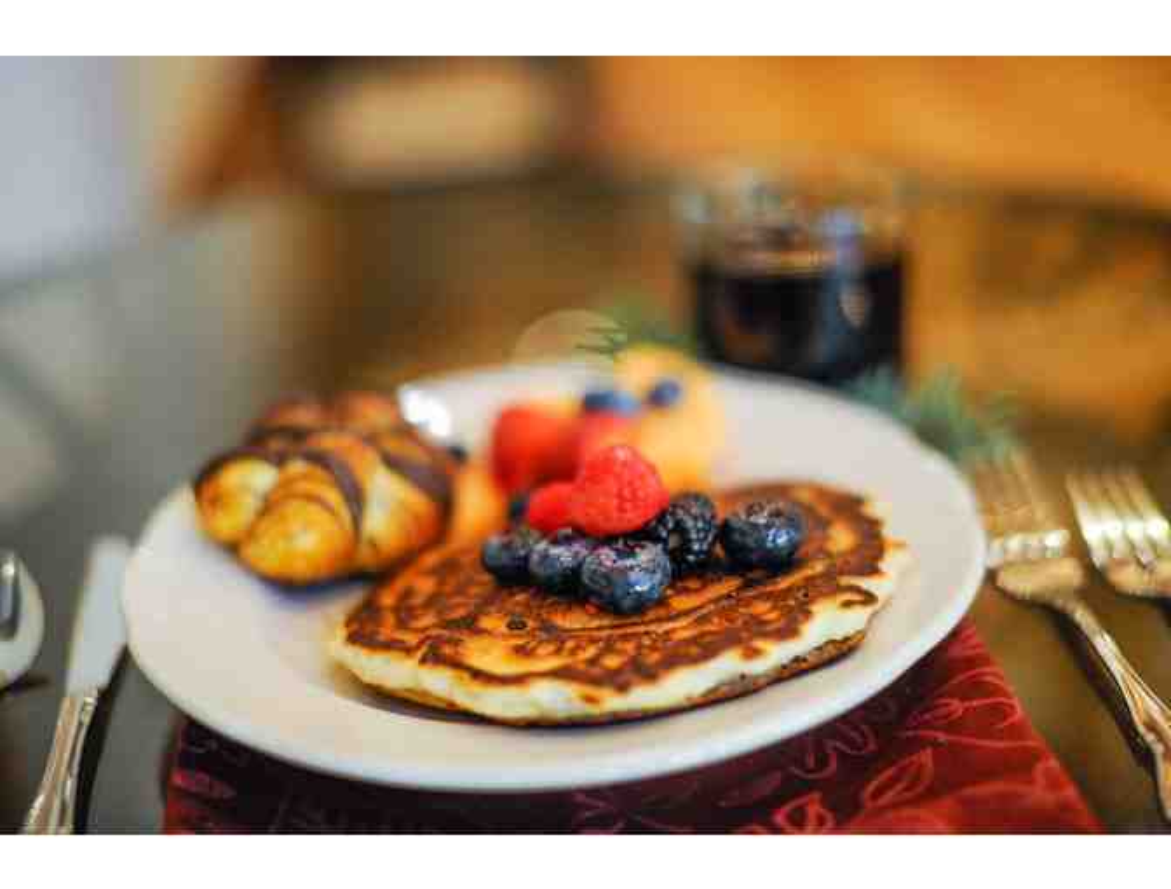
the pancake at [640, 651] size along longest axis	5.5 inches
the pancake at [640, 651] depth estimate	17.4 inches
the fresh berry pile at [614, 508] grasp width	3.2 inches
distance from camera to the fresh berry pile at [614, 508]	19.0 inches
